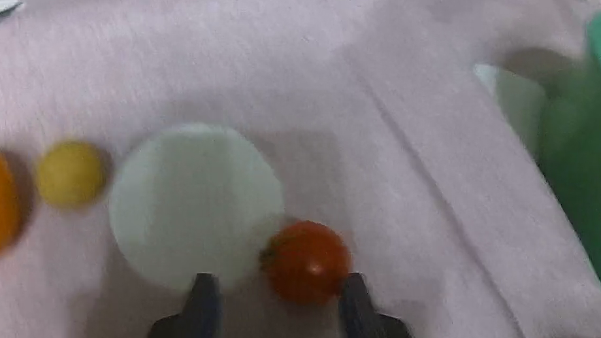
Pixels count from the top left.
Q: Horizontally speaking, does the green fruit at pixel [69, 174] need to move left or right to be in the middle of the image?
A: right
Q: In camera-relative terms, what left/right, up/down and forward/back movement carries the green fruit at pixel [69, 174] to the position of the red tomato at pixel [305, 263]? In centimeters, please.
A: right: 8.3 cm, then down: 2.8 cm, then back: 0.7 cm
Q: Is the measured width of the red tomato at pixel [305, 263] below 6 cm? Yes or no?
A: yes
